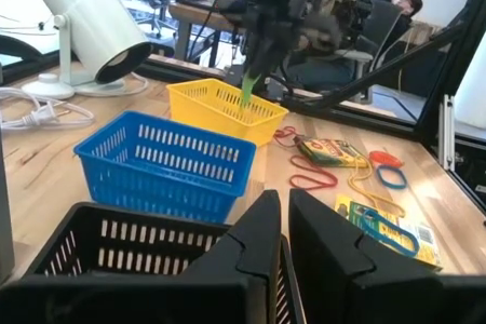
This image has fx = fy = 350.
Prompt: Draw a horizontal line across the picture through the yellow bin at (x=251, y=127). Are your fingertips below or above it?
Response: below

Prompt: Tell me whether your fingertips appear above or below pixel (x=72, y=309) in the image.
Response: above

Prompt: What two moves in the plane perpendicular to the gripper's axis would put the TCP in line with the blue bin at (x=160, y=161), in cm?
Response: 12.1cm to the left and 10.3cm down

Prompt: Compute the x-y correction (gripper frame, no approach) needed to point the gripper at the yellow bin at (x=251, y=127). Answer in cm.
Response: 1.6cm to the left and 7.8cm down

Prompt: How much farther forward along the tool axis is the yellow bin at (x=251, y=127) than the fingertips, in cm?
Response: 32.9cm

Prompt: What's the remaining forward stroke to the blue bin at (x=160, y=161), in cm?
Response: 27.9cm

